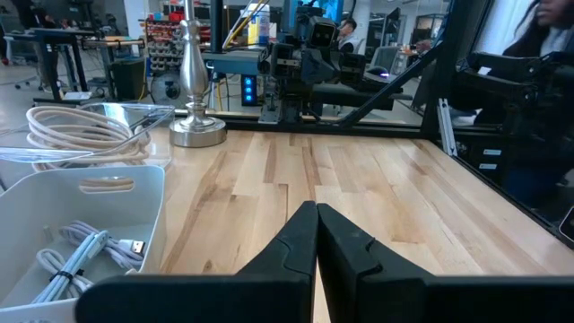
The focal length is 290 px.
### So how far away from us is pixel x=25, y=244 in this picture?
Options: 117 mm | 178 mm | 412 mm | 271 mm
271 mm

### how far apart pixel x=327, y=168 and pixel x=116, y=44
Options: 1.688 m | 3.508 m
3.508 m

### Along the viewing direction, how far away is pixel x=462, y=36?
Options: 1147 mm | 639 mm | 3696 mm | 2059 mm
639 mm

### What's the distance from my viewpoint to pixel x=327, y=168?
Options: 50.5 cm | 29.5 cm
50.5 cm

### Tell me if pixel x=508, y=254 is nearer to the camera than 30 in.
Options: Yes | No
Yes

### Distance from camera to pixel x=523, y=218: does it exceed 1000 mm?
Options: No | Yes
No

